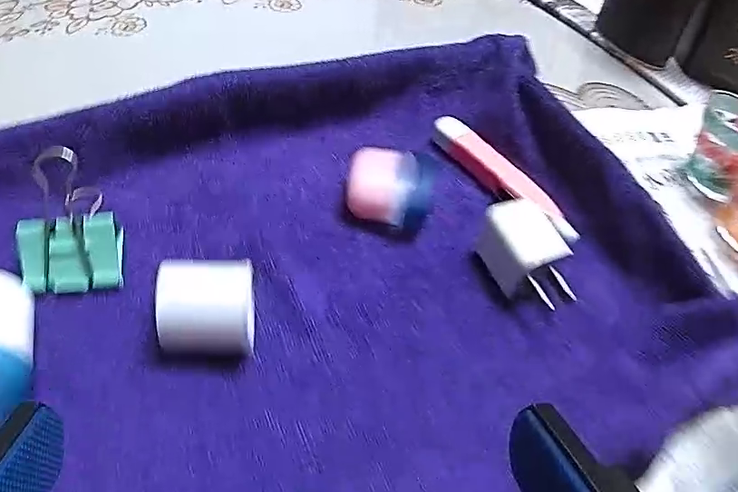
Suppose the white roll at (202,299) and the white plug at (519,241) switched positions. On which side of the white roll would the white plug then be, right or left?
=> left
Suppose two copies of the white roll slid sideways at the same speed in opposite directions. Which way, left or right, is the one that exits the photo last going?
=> right
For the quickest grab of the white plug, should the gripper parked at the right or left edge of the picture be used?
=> right
